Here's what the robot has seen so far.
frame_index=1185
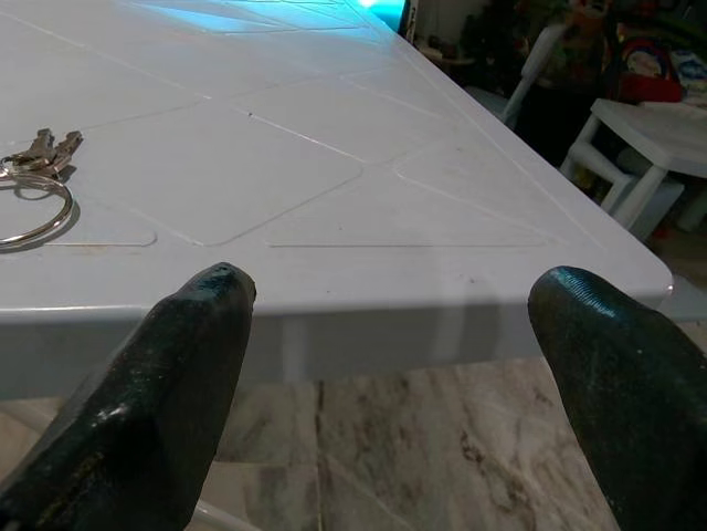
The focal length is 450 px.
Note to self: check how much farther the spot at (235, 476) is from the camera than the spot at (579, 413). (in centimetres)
The additional distance from the camera to the spot at (235, 476), beyond the spot at (579, 413), is 74.8 cm.

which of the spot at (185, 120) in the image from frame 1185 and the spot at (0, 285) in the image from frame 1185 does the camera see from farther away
Out of the spot at (185, 120) in the image from frame 1185 and the spot at (0, 285) in the image from frame 1185, the one further from the camera is the spot at (185, 120) in the image from frame 1185.

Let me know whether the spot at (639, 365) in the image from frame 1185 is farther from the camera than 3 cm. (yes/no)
Yes

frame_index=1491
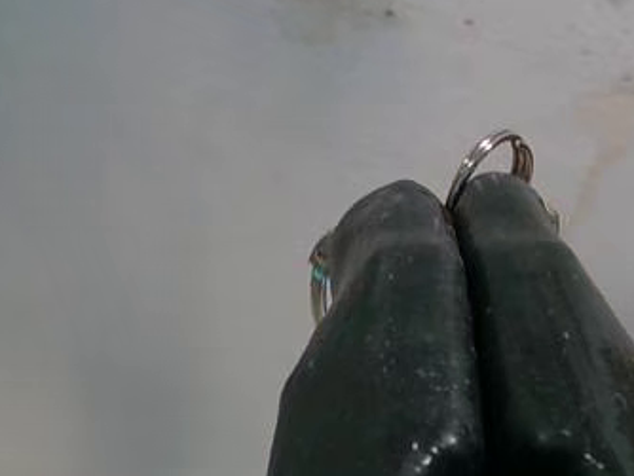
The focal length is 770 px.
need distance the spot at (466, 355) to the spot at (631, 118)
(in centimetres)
Taking depth into account, the spot at (466, 355) and the spot at (631, 118) are 51.1 cm apart.

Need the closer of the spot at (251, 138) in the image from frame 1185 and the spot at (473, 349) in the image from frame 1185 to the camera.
From the camera's viewpoint, the closer of the spot at (251, 138) in the image from frame 1185 and the spot at (473, 349) in the image from frame 1185 is the spot at (473, 349) in the image from frame 1185.

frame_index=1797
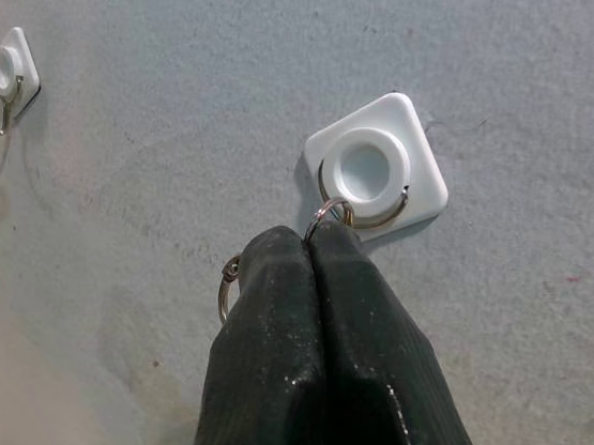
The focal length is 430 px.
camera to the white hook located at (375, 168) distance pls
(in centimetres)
The photo places the white hook located at (375, 168) at a depth of 13.1 cm.

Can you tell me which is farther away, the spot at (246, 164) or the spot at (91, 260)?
From the camera's viewpoint, the farther of the spot at (246, 164) and the spot at (91, 260) is the spot at (91, 260).

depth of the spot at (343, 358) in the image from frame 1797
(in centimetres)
The camera depth at the spot at (343, 358) in the image from frame 1797 is 6.0 cm.

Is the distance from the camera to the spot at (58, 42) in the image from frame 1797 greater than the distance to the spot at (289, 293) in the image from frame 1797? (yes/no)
Yes

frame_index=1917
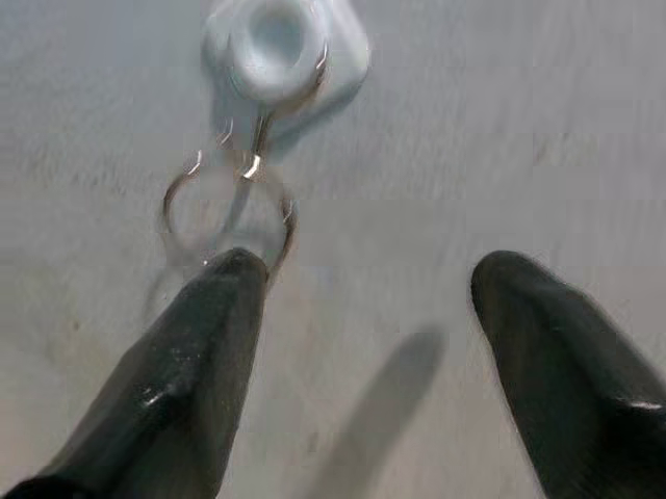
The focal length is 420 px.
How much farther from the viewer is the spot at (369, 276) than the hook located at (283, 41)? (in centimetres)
Seen from the camera, the spot at (369, 276) lies further off than the hook located at (283, 41) by about 2.2 cm.

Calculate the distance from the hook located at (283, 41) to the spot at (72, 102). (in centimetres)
The estimated distance from the spot at (72, 102) to the hook located at (283, 41) is 8.2 cm.

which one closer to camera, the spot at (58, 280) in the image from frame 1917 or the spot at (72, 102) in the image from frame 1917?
Of the spot at (58, 280) in the image from frame 1917 and the spot at (72, 102) in the image from frame 1917, nearest the camera position is the spot at (72, 102) in the image from frame 1917.

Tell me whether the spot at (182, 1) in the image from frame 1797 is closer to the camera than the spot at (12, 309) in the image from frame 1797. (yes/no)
Yes

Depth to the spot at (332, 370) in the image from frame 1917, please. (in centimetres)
The z-distance from the camera to the spot at (332, 370) in the image from frame 1917 is 14.2 cm.

